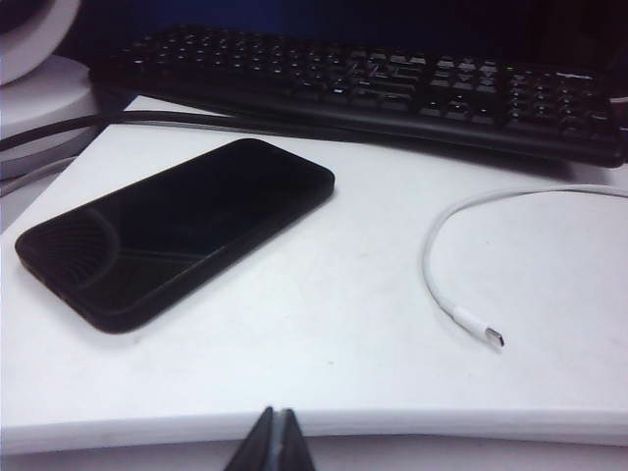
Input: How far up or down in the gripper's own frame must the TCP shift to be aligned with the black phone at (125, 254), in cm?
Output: 2.9 cm down
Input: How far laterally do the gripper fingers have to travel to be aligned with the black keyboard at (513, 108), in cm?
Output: 15.2 cm right
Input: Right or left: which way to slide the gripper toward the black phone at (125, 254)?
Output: left
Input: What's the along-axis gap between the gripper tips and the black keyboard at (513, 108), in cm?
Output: 28.1 cm
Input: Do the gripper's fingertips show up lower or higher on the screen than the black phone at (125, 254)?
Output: lower
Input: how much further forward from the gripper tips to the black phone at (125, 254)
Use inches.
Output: 4.4 in
